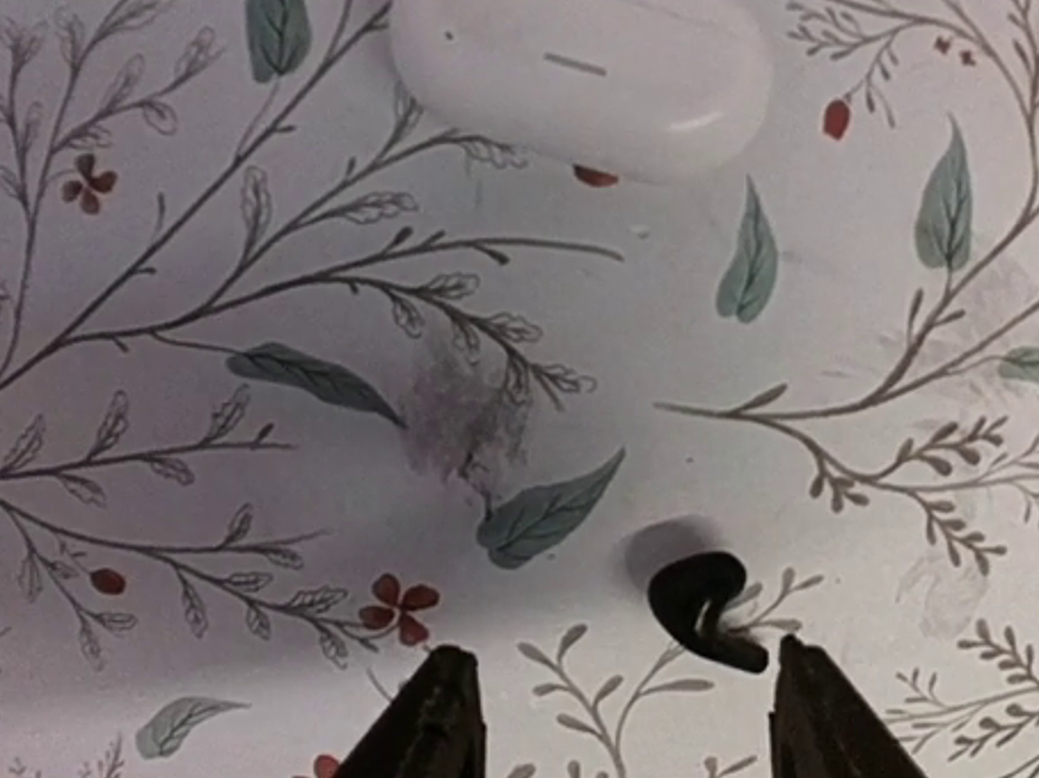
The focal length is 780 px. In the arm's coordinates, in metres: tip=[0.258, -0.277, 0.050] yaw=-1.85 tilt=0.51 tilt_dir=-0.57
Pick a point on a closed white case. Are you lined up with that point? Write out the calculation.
Closed white case: at (582, 53)
Spot straight below the gripper: (590, 572)
Error right in the picture ≈ -0.004 m
Error up in the picture ≈ 0.089 m
Picture right, in the arm's axes = (cos(yaw), sin(yaw)) = (cos(-1.85), sin(-1.85)) = (-0.276, -0.961)
Picture up, in the arm's axes = (-sin(yaw), cos(yaw)) = (0.961, -0.276)
Move = error right * picture right + error up * picture up = -0.004 * (-0.276, -0.961) + 0.089 * (0.961, -0.276) = (0.087, -0.021) m
Goal = tip + move = (0.258, -0.277) + (0.087, -0.021) = (0.345, -0.298) m
Distance to move = sqrt(0.087^2 + (-0.021)^2) = 0.089 m
Lined up (within 0.02 m)? 0.089 >= 0.02, so no
